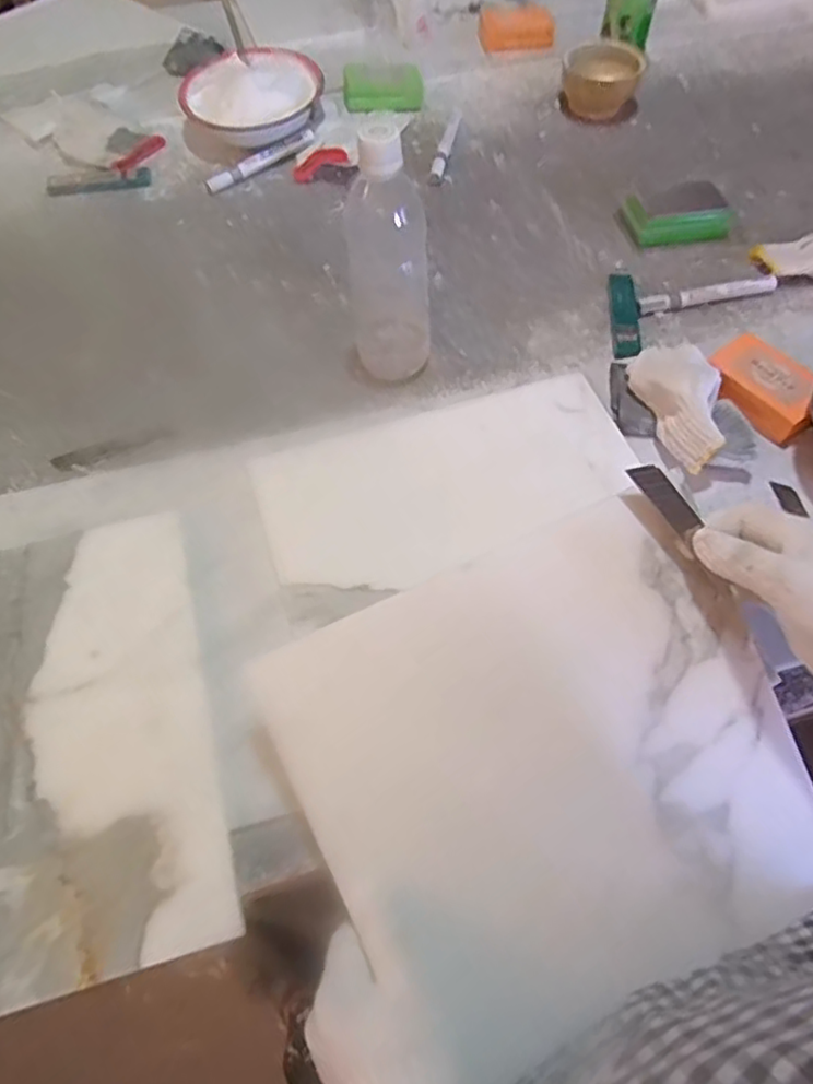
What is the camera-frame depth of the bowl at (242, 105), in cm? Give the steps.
Edge pixels: (178, 93), (322, 93)
Physical size across the view ≈ 17.4 cm
Apparent size = 322 − 178 = 144 px
Focal length ≈ 690 px
Depth = focal length × physical size / apparent size = 690 × 17.4 / 144 = 83.4 cm
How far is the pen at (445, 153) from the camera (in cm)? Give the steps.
Edge pixels: (455, 112), (433, 185)
Physical size across the view ≈ 9.0 cm
Apparent size = √((455 − 433)² + (185 − 112)²) = 76 px
Depth = focal length × physical size / apparent size = 690 × 9.0 / 76 = 81.7 cm
